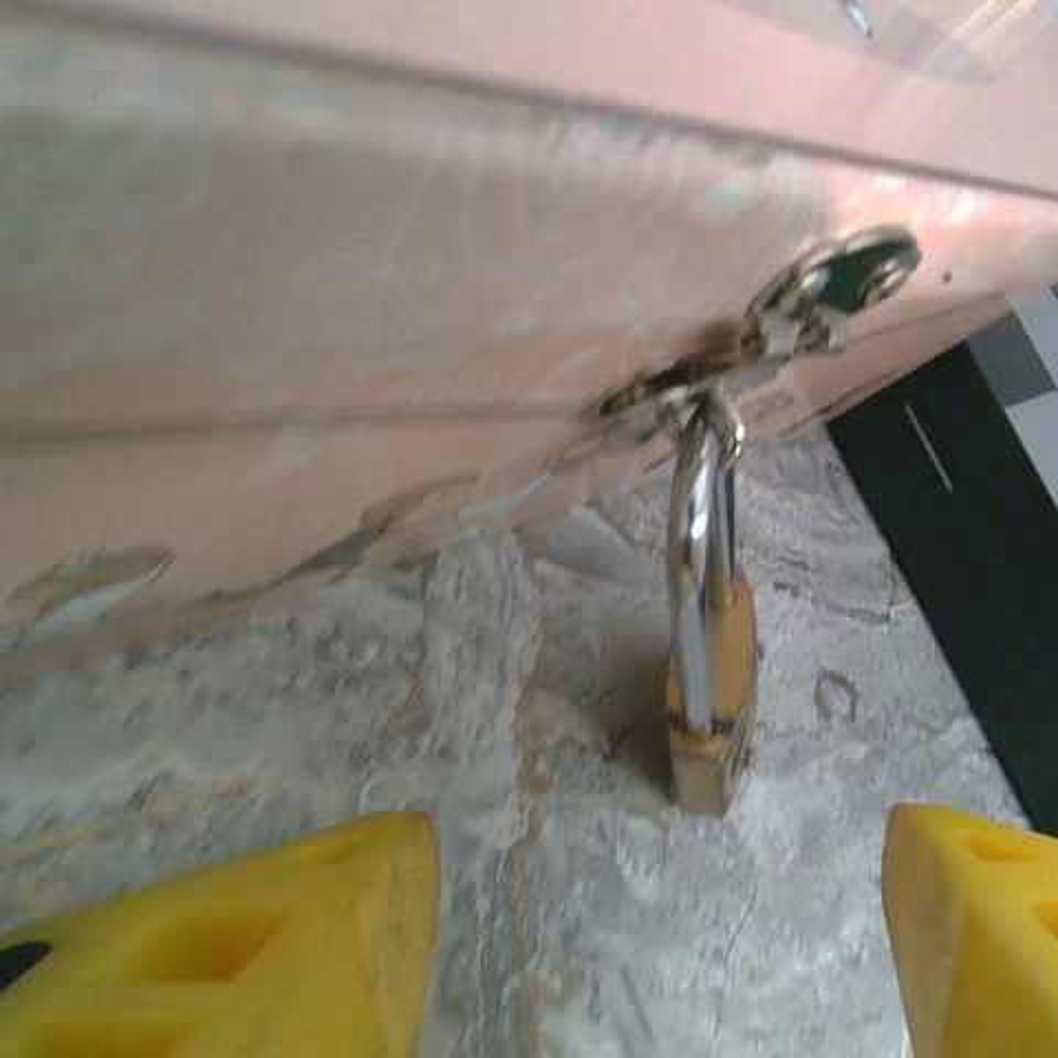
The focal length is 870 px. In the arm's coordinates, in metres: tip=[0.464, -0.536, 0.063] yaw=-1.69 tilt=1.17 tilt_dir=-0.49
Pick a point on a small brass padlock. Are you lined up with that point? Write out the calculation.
Small brass padlock: pixel (708, 684)
Going straight down, the gripper lands at: (494, 899)
Offset right in the picture ≈ 0.011 m
Offset up in the picture ≈ 0.024 m
Picture right, in the arm's axes = (cos(yaw), sin(yaw)) = (cos(-1.69), sin(-1.69)) = (-0.119, -0.993)
Picture up, in the arm's axes = (-sin(yaw), cos(yaw)) = (0.993, -0.119)
Move = offset right × picture right + offset up × picture up = 0.011 × (-0.119, -0.993) + 0.024 × (0.993, -0.119) = (0.023, -0.014) m
Goal = tip + move = (0.464, -0.536) + (0.023, -0.014) = (0.487, -0.550) m
Distance to move = √(0.023² + (-0.014)²) = 0.027 m
Lined up (within 0.02 m)? 0.027 ≥ 0.02, so no
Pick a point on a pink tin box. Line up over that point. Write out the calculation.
Pink tin box: pixel (371, 265)
Going straight down, the gripper lands at: (494, 899)
Offset right in the picture ≈ -0.056 m
Offset up in the picture ≈ 0.012 m
Picture right, in the arm's axes = (cos(yaw), sin(yaw)) = (cos(-1.69), sin(-1.69)) = (-0.119, -0.993)
Picture up, in the arm's axes = (-sin(yaw), cos(yaw)) = (0.993, -0.119)
Move = offset right × picture right + offset up × picture up = -0.056 × (-0.119, -0.993) + 0.012 × (0.993, -0.119) = (0.019, 0.054) m
Goal = tip + move = (0.464, -0.536) + (0.019, 0.054) = (0.483, -0.482) m
Distance to move = √(0.019² + 0.054²) = 0.057 m
Lined up before moving (within 0.02 m)? 0.057 ≥ 0.02, so no
